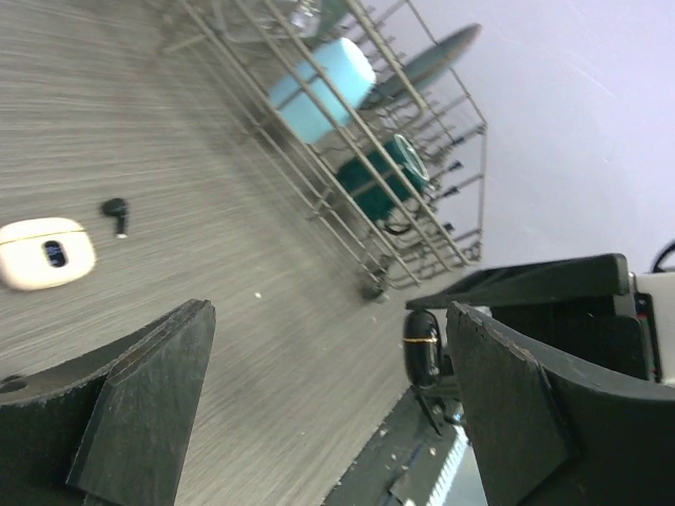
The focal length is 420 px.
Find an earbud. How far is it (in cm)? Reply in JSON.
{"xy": [116, 208], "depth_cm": 31.8}
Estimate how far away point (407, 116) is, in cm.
83.6
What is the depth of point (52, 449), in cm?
6.4
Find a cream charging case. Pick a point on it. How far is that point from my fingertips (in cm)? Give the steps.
Where the fingertips would meet: at (329, 306), depth ≈ 14.9 cm
Cream charging case: at (45, 252), depth ≈ 25.4 cm
Ahead = object depth - fingertip depth = 25.4 - 14.9 = 10.5 cm
Right of the fingertips ≈ -17.8 cm
Down from the fingertips ≈ -2.0 cm
Total distance = √(ahead² + right² + down²) = √(10.5² + (-17.8)² + (-2.0)²) = 20.8 cm
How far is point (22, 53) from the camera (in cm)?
31.9
